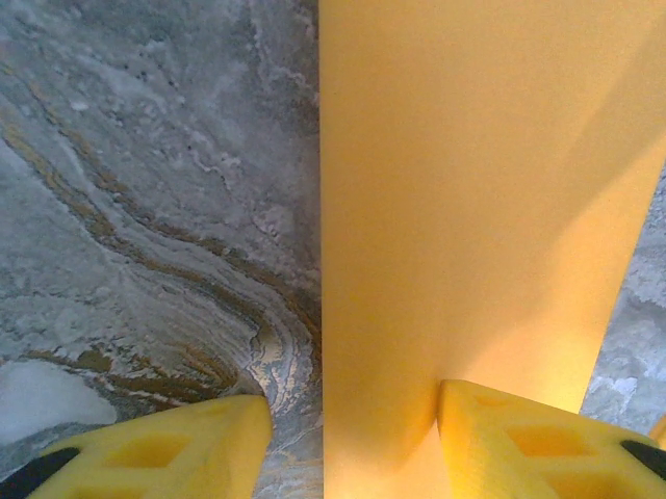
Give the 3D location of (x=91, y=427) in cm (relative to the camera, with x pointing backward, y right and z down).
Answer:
(-7.8, -4.8, 3.4)

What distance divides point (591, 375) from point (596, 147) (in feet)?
0.251

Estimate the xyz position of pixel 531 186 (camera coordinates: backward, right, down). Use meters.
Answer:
(-0.089, 0.042, -0.014)

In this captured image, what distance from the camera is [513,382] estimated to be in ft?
0.370

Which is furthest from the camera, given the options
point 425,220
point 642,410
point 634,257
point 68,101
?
point 642,410

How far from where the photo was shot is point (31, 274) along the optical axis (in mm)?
64

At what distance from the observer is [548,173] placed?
89 mm

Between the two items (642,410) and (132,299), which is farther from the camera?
(642,410)

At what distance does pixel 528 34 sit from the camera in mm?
75

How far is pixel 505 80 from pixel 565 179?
29 mm

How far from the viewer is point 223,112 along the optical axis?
6.5cm

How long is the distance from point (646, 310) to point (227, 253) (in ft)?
0.416

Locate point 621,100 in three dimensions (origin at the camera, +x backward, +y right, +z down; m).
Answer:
(-0.089, 0.062, -0.033)

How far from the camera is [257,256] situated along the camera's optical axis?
0.249 ft

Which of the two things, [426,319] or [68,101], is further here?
[426,319]

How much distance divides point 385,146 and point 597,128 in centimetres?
5.2

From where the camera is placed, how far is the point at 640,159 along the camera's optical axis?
97 mm

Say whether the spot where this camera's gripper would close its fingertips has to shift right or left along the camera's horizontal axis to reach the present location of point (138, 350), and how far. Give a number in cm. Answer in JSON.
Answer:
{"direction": "left", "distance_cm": 3.8}

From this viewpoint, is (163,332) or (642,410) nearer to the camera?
(163,332)

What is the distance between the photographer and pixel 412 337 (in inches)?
3.66

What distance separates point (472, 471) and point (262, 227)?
0.057 m

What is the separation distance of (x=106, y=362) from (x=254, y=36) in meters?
0.062

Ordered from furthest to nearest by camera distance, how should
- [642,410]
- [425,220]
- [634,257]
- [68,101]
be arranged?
[642,410]
[634,257]
[425,220]
[68,101]

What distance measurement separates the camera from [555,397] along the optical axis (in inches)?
4.86

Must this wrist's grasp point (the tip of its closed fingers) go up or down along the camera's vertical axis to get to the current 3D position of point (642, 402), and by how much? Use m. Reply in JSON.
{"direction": "down", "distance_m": 0.020}

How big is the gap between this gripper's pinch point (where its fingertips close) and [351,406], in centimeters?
0.4

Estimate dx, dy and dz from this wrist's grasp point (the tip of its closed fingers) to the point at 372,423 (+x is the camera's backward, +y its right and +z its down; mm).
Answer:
(-6, 7, 7)
